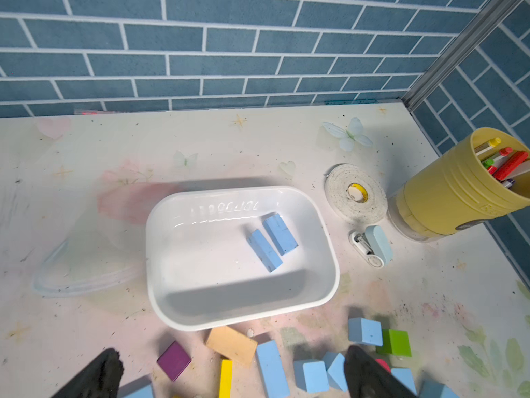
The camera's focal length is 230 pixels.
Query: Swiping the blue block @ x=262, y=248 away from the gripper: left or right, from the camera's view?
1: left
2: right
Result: 2
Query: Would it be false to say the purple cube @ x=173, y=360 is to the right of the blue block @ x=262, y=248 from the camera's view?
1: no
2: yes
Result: 2
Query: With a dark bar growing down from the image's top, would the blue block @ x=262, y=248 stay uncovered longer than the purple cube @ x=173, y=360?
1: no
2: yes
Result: 1
